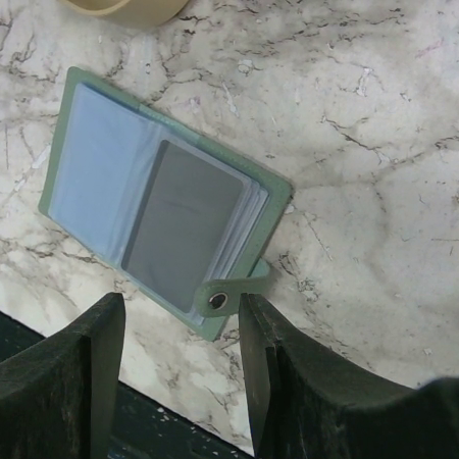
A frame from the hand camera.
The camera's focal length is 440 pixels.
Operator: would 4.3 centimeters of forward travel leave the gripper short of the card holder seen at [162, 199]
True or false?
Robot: True
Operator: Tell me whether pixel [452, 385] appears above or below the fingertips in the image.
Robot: Below
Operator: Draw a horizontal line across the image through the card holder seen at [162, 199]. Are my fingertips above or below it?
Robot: Below
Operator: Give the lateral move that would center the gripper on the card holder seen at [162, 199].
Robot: 1.4 centimeters to the left
